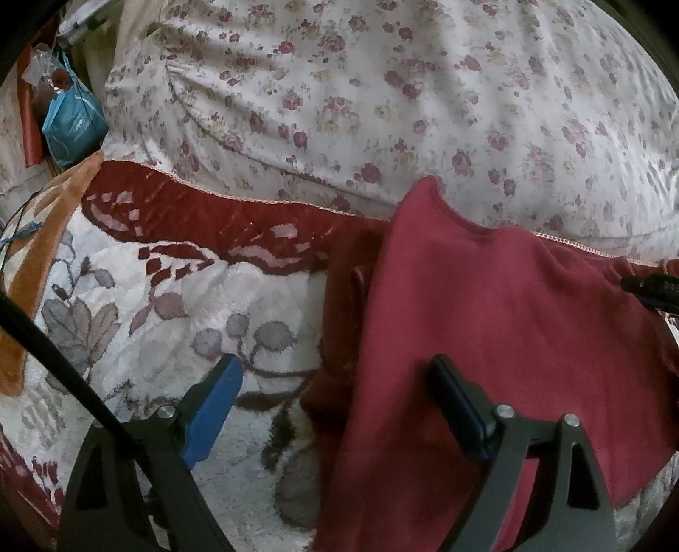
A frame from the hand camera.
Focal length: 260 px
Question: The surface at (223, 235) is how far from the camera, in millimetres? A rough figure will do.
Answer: 287

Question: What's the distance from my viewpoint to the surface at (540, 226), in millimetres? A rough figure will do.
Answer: 262

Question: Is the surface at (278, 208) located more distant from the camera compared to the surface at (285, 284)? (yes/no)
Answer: yes

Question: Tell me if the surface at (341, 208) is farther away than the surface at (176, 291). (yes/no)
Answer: yes

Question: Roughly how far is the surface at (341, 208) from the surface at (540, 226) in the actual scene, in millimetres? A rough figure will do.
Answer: 271

